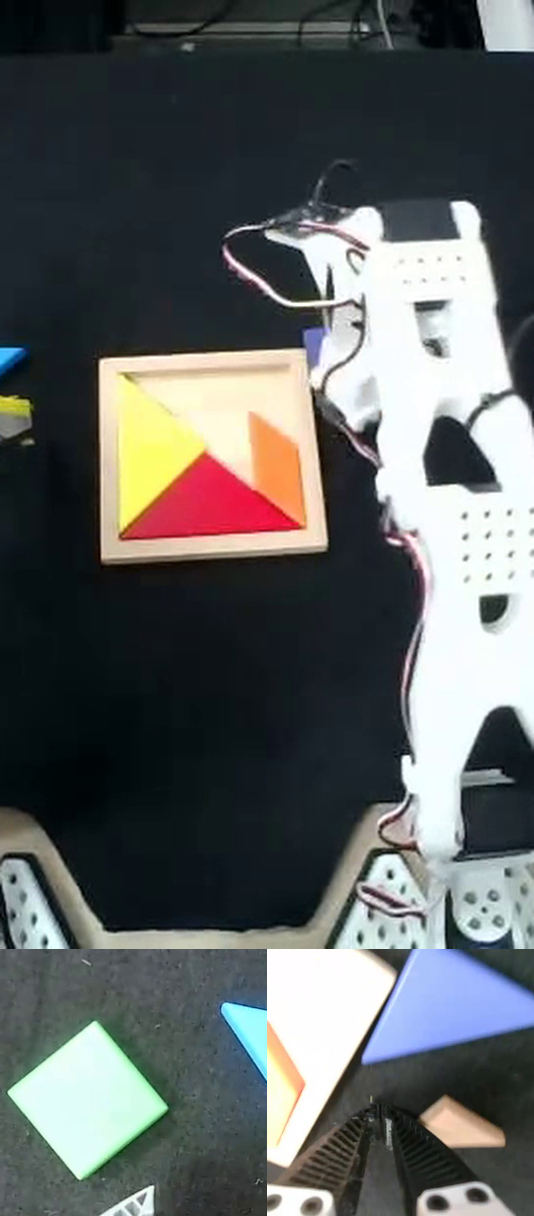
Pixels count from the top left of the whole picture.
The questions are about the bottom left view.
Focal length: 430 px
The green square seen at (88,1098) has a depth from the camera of 5 inches.
